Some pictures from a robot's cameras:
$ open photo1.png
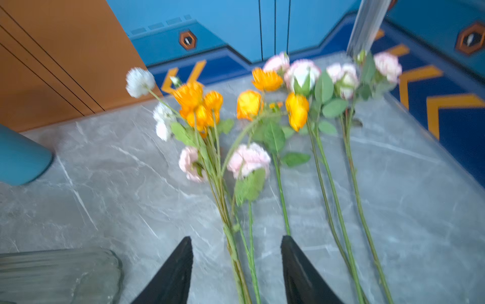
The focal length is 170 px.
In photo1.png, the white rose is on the right.
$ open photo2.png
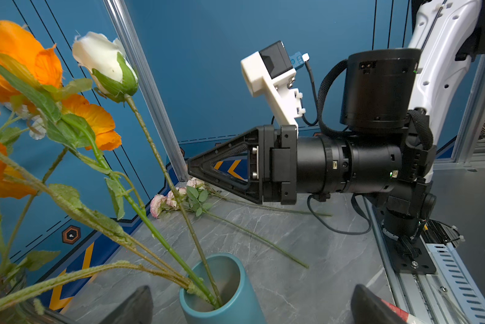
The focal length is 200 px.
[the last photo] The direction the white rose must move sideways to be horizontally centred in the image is right.
